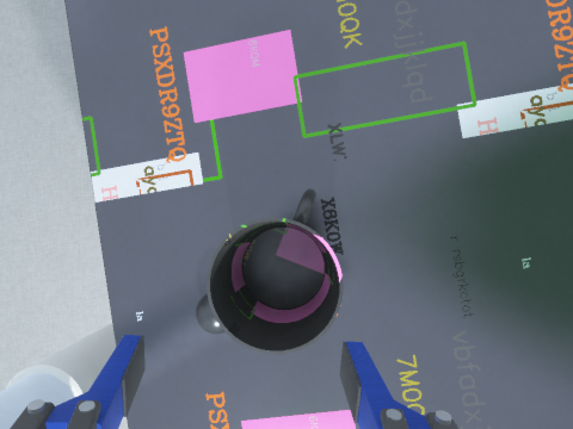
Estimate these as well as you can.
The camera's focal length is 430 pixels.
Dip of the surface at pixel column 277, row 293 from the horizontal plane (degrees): 0
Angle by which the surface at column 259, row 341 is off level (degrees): 89
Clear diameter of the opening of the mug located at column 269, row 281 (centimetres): 9
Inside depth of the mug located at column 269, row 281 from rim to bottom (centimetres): 11
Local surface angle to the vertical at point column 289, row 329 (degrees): 3
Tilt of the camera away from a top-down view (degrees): 3
